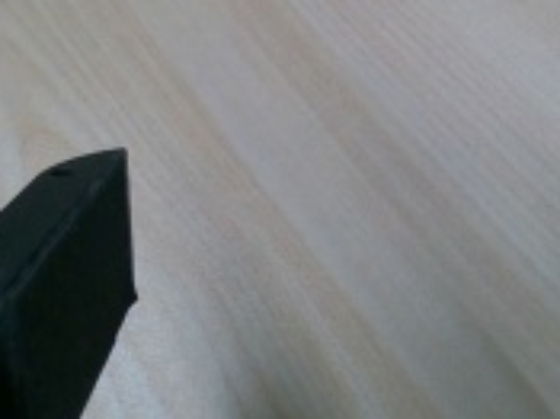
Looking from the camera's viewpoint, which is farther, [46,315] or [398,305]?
[398,305]

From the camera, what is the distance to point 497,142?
0.473ft

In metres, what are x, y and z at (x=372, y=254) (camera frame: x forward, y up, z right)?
(0.138, -0.009, 0.018)

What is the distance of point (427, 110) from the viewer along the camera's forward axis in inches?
5.91

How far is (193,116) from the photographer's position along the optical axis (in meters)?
0.159

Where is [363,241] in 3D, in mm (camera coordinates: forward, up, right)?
(140, -6, 17)

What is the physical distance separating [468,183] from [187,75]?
7.0 cm

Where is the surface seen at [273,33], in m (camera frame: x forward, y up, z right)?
(0.166, 0.043, -0.002)

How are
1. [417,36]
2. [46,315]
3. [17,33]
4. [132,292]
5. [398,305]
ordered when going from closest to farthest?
[46,315] → [132,292] → [398,305] → [417,36] → [17,33]

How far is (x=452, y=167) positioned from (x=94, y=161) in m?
0.079

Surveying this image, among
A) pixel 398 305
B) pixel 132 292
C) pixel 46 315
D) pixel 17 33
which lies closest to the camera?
pixel 46 315

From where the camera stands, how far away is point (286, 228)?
0.470 feet

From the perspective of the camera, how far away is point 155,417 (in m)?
0.131

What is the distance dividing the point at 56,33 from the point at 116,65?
0.071 feet

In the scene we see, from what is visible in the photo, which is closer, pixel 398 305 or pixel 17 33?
pixel 398 305

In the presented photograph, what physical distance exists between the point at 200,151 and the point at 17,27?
0.067 metres

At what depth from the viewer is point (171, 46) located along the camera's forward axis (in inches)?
6.67

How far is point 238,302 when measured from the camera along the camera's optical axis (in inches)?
5.44

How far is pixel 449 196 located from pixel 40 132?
0.095m

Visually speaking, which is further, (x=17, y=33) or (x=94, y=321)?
(x=17, y=33)

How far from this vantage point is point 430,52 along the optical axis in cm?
15.7

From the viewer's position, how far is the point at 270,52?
6.45 inches
